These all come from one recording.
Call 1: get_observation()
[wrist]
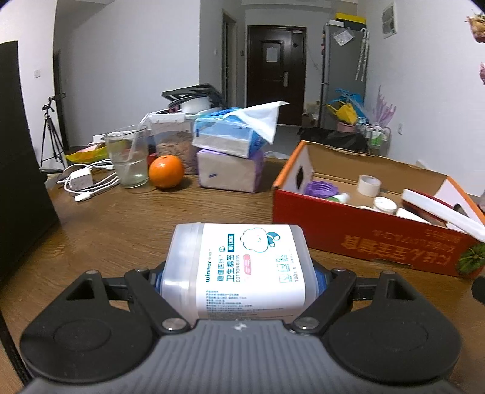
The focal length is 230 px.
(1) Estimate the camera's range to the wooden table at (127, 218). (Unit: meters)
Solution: 0.31m
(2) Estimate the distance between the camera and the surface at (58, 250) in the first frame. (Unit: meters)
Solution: 0.24m
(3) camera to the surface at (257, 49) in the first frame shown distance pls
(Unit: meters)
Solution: 3.76m
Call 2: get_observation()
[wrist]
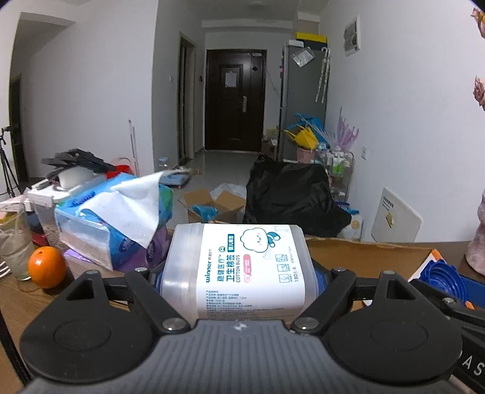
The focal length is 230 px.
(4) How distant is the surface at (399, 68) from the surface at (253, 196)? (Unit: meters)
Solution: 1.18m
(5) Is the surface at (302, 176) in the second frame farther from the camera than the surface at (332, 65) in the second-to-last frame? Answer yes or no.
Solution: No
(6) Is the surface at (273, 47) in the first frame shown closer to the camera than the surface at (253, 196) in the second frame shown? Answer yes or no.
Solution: No
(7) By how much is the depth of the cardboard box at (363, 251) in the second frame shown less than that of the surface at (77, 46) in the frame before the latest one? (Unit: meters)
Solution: 1.95m
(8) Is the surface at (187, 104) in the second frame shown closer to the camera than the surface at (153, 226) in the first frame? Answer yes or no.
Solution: No
